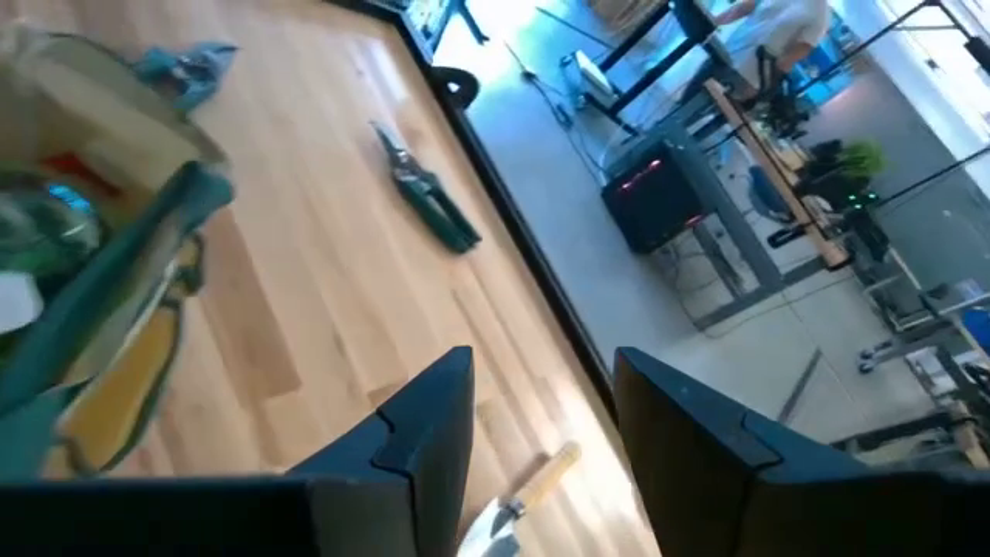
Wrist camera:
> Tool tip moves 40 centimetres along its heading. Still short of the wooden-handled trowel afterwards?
No.
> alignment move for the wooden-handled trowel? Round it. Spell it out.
Two centimetres left, twenty-six centimetres down.
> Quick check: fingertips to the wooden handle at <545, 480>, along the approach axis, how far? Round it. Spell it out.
Twenty-six centimetres.
